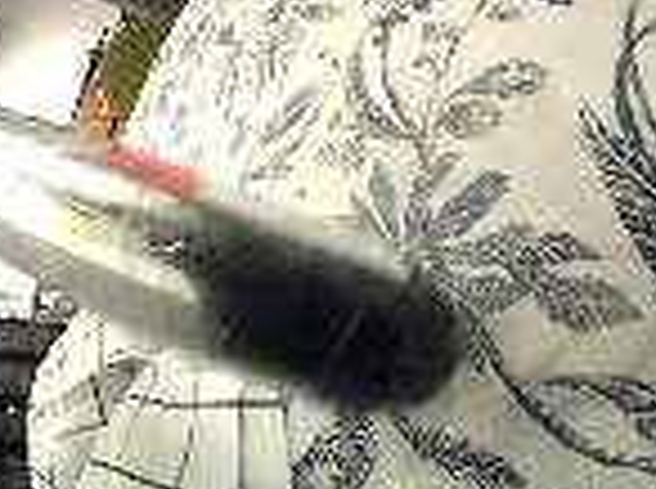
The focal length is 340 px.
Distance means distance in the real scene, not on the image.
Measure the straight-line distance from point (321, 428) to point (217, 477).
6.7 cm.
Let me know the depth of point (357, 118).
17.8 cm.
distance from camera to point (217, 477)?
15.1 cm.
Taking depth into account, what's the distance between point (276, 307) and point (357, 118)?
12.5 cm.
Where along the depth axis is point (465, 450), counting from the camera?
10.8 cm.
